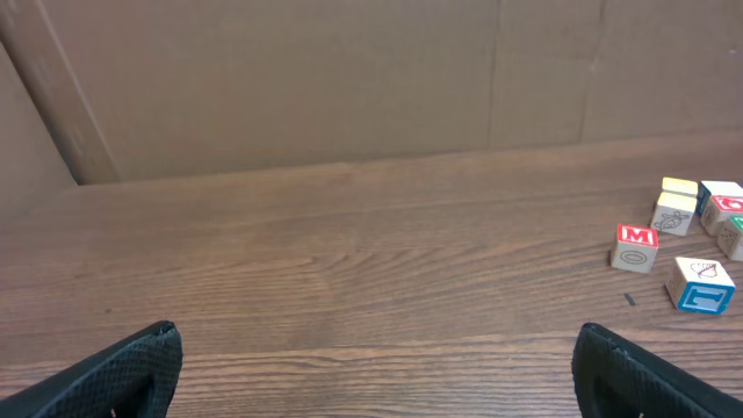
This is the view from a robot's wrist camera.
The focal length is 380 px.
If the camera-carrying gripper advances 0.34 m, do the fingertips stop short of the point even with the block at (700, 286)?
No

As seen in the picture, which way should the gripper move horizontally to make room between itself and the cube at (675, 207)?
left

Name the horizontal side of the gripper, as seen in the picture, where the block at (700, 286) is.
right

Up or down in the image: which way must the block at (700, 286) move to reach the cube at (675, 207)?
up

